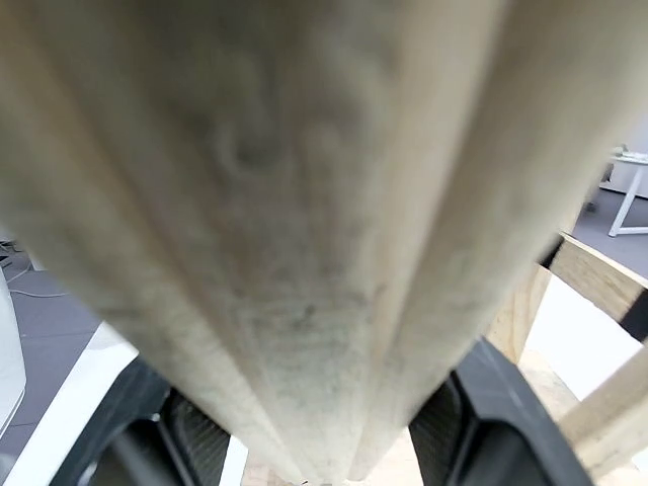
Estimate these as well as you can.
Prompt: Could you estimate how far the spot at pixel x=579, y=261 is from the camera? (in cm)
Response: 18.3

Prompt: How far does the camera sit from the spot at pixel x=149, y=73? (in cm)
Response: 2.9

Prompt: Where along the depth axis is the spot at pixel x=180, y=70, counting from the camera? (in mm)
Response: 29

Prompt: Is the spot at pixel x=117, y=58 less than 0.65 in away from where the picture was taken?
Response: No

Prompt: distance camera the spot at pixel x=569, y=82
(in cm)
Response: 3.1

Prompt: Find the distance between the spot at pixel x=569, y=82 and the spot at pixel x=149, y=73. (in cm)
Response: 4.1

